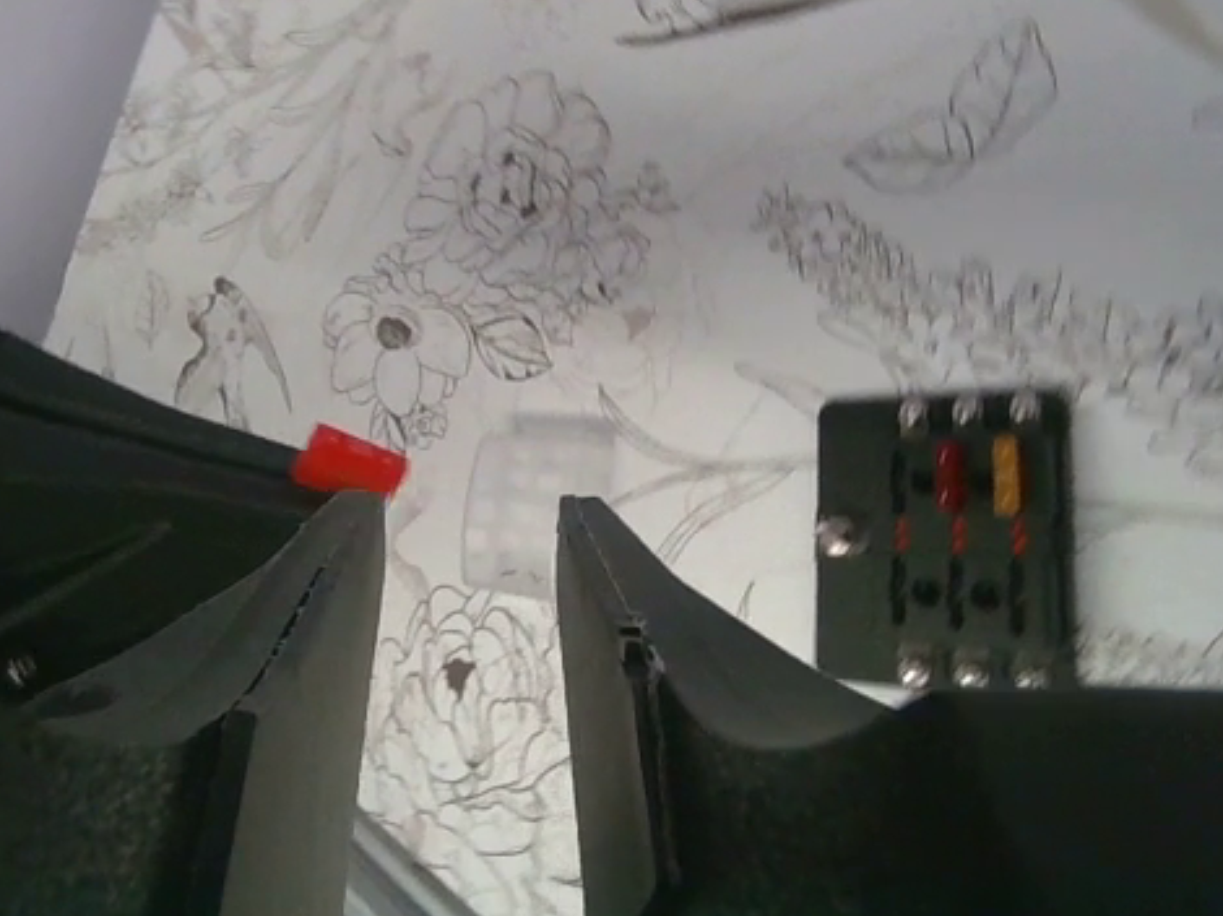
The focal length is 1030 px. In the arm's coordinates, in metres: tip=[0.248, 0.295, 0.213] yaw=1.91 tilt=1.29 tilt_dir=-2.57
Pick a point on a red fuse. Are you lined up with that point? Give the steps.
Red fuse: at (951, 454)
Where the gripper would land if lowered straight down: (878, 620)
Gap right in the image ≈ 0.028 m
Gap up in the image ≈ 0.041 m
Image right, in the arm's axes = (cos(yaw), sin(yaw)) = (cos(1.91), sin(1.91)) = (-0.333, 0.943)
Image up, in the arm's axes = (-sin(yaw), cos(yaw)) = (-0.943, -0.333)
Move = gap right × image right + gap up × image up = 0.028 × (-0.333, 0.943) + 0.041 × (-0.943, -0.333) = (-0.048, 0.013) m
Target = tip + move = (0.248, 0.295) + (-0.048, 0.013) = (0.200, 0.308) m
Length of the move = √((-0.048)² + 0.013²) = 0.050 m
Lined up (within 0.02 m)? 0.050 ≥ 0.02, so no
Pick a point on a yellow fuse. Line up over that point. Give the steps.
Yellow fuse: at (1008, 472)
Where the gripper would land if lowered straight down: (878, 620)
Gap right in the image ≈ 0.041 m
Gap up in the image ≈ 0.033 m
Image right, in the arm's axes = (cos(yaw), sin(yaw)) = (cos(1.91), sin(1.91)) = (-0.333, 0.943)
Image up, in the arm's axes = (-sin(yaw), cos(yaw)) = (-0.943, -0.333)
Move = gap right × image right + gap up × image up = 0.041 × (-0.333, 0.943) + 0.033 × (-0.943, -0.333) = (-0.045, 0.028) m
Target = tip + move = (0.248, 0.295) + (-0.045, 0.028) = (0.203, 0.323) m
Length of the move = √((-0.045)² + 0.028²) = 0.053 m
Lined up before moving (within 0.02 m)? 0.053 ≥ 0.02, so no
